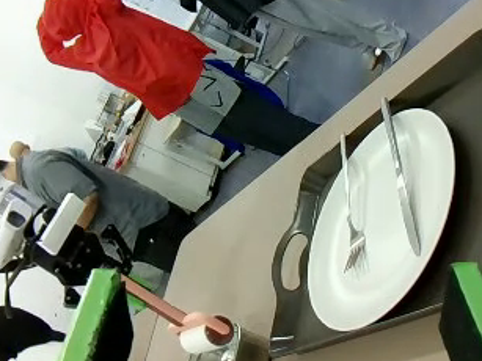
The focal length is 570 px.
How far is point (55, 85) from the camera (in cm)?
520.0
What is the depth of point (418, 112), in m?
0.623
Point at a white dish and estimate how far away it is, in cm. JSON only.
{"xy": [350, 299], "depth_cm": 58.4}
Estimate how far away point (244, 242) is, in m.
1.010
